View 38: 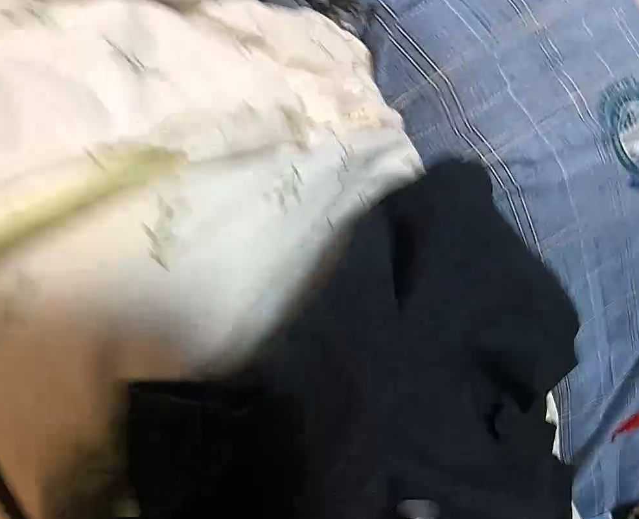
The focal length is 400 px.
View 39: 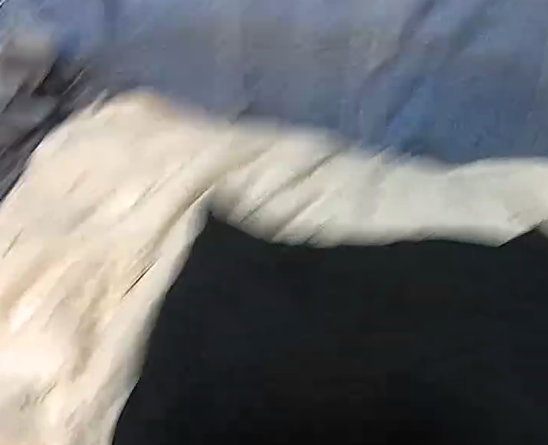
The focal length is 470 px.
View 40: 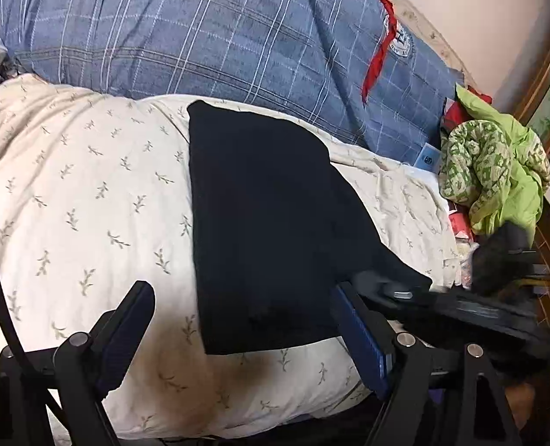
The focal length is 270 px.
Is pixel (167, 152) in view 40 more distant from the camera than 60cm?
nope

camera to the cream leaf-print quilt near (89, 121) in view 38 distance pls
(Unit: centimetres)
10.2cm

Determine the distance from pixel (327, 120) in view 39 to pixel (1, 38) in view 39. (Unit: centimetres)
25.3cm

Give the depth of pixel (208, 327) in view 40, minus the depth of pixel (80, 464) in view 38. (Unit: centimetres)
14.6cm

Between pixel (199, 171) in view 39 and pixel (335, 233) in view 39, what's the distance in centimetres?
8.7cm

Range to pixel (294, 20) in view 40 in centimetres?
46.4cm

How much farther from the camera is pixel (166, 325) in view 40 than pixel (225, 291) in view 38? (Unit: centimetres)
8.9cm

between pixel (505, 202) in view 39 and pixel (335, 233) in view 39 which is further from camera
pixel (505, 202) in view 39

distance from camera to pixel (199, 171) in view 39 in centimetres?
27.4cm

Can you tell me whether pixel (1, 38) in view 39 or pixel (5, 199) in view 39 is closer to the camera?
pixel (5, 199) in view 39

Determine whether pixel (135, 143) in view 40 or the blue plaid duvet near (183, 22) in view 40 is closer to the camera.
pixel (135, 143) in view 40

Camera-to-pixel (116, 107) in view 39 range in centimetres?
33.3cm

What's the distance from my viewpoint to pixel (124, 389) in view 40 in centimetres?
16.4cm

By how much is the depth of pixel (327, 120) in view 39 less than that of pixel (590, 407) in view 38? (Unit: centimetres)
17.1cm

